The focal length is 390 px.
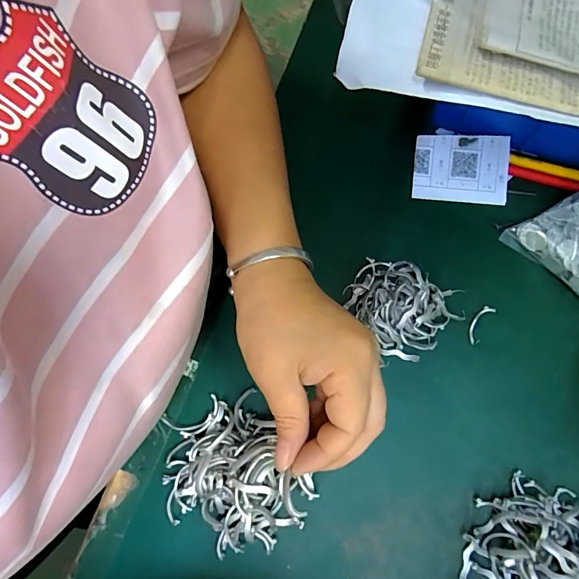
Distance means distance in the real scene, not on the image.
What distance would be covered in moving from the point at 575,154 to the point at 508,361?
17.2 centimetres

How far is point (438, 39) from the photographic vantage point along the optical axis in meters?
0.238

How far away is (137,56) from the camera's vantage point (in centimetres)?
15.8

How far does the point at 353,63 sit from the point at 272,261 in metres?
0.158

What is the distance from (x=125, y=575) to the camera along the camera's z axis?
27.2 centimetres

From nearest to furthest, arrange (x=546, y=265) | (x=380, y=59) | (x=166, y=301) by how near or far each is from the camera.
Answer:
(x=166, y=301)
(x=380, y=59)
(x=546, y=265)

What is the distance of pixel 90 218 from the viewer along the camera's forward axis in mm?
166

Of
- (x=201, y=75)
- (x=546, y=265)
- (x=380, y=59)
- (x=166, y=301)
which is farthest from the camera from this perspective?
(x=546, y=265)

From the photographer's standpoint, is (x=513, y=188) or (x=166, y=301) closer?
(x=166, y=301)

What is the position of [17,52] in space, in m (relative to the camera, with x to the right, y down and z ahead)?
(-0.082, -0.071, 0.125)

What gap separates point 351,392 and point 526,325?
0.587ft

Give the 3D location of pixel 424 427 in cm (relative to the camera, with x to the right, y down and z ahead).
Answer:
(9.9, 10.1, 27.9)

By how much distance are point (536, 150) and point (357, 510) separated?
31.0 cm

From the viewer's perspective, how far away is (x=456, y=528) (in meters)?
0.262

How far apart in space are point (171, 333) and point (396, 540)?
0.209 meters

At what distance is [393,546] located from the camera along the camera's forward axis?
0.864ft

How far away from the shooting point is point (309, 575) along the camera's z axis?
10.41 inches

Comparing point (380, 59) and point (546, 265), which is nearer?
point (380, 59)

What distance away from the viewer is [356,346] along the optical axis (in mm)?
189

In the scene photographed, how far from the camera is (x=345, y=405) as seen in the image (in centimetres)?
18.8

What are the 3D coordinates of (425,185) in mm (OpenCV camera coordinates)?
(113, -86, 317)

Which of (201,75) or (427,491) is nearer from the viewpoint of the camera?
(201,75)
